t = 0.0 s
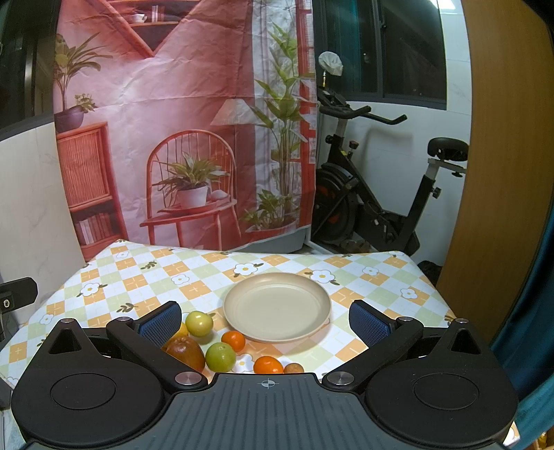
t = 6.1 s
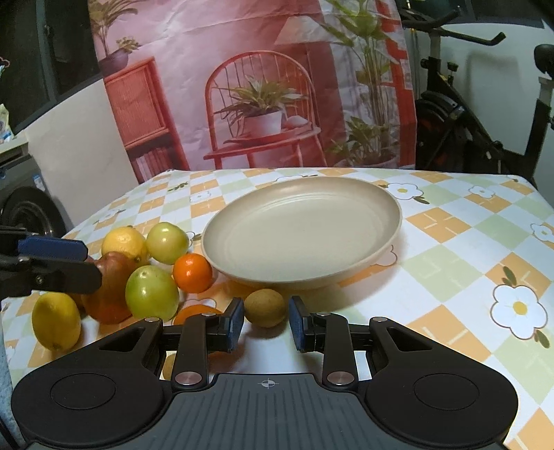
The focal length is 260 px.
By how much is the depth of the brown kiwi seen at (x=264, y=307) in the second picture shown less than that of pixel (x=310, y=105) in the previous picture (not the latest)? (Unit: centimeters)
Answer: 107.0
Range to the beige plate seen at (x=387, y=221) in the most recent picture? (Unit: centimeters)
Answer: 22.6
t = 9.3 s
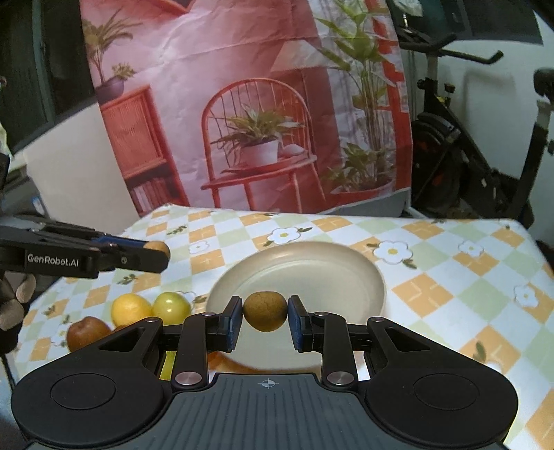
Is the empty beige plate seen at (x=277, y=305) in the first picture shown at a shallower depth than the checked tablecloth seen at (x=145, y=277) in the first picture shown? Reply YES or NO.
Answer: YES.
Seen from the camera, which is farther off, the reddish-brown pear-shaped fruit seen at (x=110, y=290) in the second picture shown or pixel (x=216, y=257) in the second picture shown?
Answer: pixel (x=216, y=257) in the second picture shown
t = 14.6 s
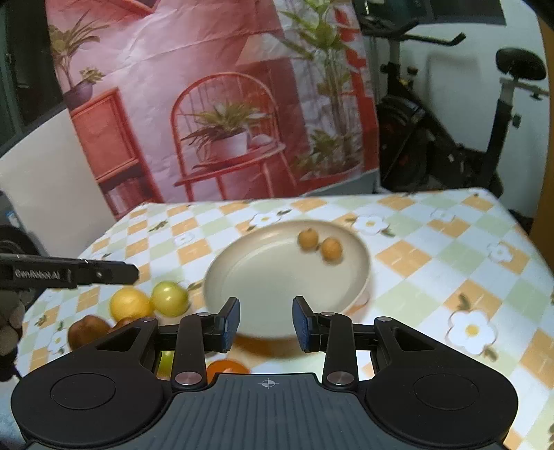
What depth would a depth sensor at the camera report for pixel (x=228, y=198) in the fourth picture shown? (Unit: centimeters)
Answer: 101.4
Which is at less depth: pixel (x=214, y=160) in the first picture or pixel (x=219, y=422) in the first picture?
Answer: pixel (x=219, y=422) in the first picture
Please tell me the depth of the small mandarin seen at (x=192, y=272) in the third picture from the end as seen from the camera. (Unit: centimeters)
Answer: 20.7
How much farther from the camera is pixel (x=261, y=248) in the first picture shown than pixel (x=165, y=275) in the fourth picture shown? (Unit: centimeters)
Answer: 101.5
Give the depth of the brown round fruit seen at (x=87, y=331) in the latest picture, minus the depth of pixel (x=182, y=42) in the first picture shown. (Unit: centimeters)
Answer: -52.6
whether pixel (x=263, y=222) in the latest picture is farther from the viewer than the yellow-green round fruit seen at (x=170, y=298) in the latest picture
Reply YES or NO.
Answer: YES.
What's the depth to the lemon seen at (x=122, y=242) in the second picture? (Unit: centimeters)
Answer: 24.3
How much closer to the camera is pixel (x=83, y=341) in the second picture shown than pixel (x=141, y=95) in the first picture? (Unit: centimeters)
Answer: 58.2
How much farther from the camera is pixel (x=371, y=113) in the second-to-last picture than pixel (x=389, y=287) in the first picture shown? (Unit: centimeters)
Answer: 39.5
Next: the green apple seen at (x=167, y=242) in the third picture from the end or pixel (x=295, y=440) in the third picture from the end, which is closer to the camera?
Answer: pixel (x=295, y=440) in the third picture from the end
